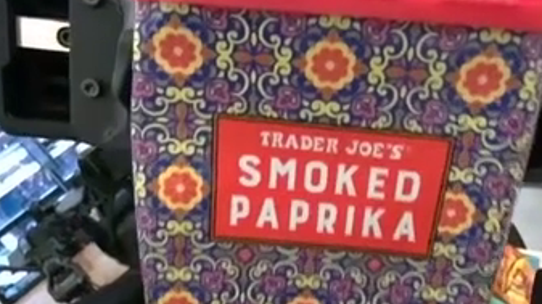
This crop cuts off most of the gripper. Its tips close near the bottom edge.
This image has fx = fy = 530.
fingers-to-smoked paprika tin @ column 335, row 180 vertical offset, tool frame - up by 3 centimeters
